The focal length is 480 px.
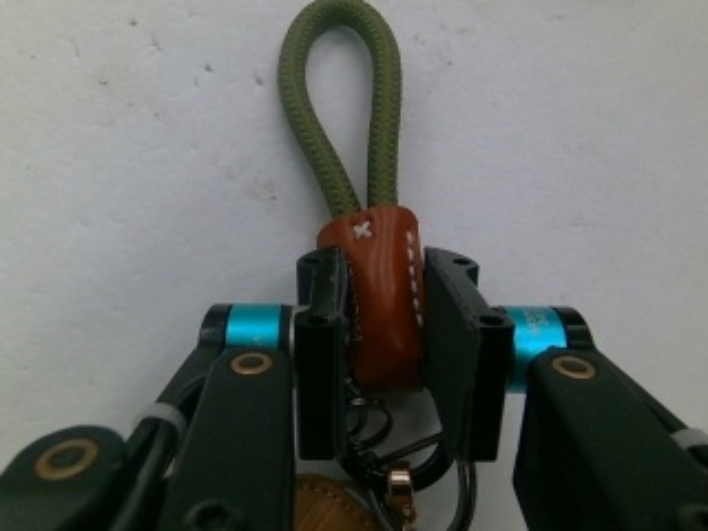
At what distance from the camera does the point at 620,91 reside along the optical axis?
0.14 m

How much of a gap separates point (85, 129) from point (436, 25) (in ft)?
0.33

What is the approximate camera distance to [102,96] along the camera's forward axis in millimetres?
124

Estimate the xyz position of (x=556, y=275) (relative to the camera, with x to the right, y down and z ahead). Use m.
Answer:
(0.051, 0.003, 0.123)

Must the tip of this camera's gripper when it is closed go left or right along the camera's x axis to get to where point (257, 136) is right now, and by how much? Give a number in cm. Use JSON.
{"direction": "left", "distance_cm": 3.1}

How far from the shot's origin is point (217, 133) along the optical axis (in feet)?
0.41

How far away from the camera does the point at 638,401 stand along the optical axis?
63 millimetres

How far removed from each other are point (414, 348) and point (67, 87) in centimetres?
11.3

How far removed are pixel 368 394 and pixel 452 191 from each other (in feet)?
0.19

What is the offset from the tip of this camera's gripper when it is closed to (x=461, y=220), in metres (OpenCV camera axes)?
(0.022, -0.019, 0.011)

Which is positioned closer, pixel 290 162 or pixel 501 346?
pixel 501 346

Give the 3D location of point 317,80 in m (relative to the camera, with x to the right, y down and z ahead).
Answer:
(-0.010, -0.051, 0.131)

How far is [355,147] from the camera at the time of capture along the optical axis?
0.417 ft

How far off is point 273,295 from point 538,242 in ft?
0.23

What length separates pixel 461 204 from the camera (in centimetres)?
12.6

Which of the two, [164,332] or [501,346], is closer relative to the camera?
[501,346]

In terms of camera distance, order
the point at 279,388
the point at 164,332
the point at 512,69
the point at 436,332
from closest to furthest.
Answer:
the point at 279,388 → the point at 436,332 → the point at 164,332 → the point at 512,69

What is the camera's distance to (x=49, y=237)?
11.4cm

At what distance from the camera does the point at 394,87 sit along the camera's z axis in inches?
4.39

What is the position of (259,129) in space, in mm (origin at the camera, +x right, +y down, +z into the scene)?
(-25, -36, 126)

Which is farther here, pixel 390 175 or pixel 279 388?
pixel 390 175

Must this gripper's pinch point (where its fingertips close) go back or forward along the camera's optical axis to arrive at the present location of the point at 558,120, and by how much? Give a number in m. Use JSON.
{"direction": "forward", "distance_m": 0.021}

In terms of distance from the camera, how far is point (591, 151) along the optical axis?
0.13 m

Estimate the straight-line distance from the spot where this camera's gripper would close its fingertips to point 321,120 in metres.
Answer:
0.05

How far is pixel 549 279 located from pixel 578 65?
6.6 cm

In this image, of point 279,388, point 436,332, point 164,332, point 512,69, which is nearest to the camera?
point 279,388
